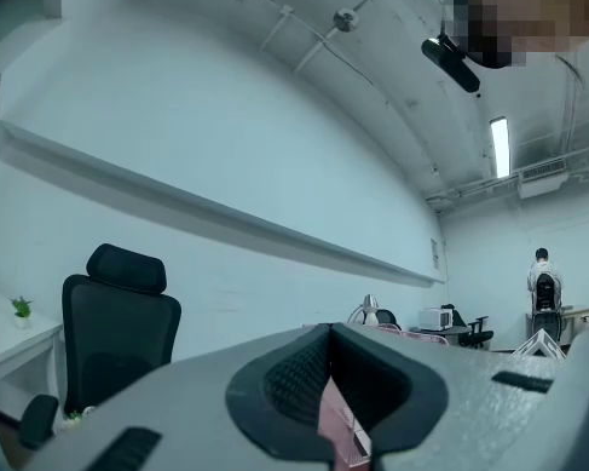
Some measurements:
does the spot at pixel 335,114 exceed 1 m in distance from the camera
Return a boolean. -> true
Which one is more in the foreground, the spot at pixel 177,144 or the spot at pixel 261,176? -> the spot at pixel 177,144
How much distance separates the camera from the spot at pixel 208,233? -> 1.0 m
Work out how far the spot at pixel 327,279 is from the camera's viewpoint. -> 1.4 m
